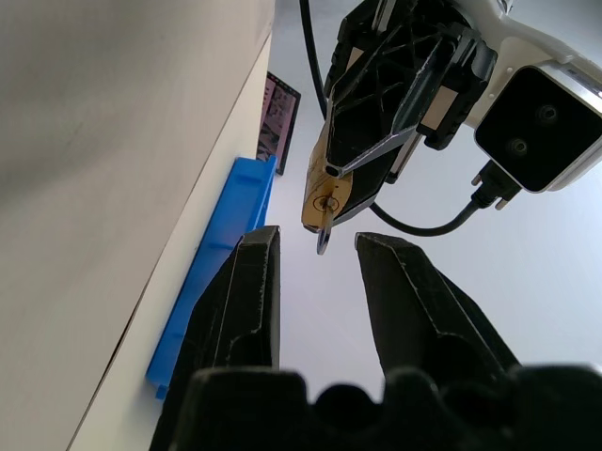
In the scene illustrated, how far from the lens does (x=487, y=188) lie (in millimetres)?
202

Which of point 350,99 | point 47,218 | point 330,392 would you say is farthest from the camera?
point 47,218

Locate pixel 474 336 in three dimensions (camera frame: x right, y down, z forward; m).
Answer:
(0.030, 0.019, 0.062)

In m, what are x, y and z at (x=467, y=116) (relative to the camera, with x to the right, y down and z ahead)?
(0.073, -0.046, 0.157)

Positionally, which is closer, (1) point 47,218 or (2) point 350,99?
(2) point 350,99

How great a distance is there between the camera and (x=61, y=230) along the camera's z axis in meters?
0.155

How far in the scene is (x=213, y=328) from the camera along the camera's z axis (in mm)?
63

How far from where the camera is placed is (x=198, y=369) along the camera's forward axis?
6.2 cm

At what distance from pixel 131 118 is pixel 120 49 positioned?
3.5 cm

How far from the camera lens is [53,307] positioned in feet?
0.546

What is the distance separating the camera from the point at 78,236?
16.9 cm

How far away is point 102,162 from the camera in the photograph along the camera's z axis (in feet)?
0.559

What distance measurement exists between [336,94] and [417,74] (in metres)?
0.026

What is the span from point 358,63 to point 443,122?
0.064m

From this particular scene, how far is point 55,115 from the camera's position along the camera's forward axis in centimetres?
13.3

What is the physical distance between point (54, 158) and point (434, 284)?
0.140m

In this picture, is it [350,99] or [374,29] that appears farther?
[374,29]

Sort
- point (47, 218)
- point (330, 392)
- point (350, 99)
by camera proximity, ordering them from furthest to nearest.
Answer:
point (47, 218), point (350, 99), point (330, 392)

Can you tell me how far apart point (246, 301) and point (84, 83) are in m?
0.126

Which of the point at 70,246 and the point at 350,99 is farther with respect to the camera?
the point at 70,246

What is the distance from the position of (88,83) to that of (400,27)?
117 millimetres

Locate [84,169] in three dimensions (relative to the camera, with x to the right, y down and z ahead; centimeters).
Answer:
(-9.0, -2.4, 15.8)

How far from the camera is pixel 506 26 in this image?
0.479 feet
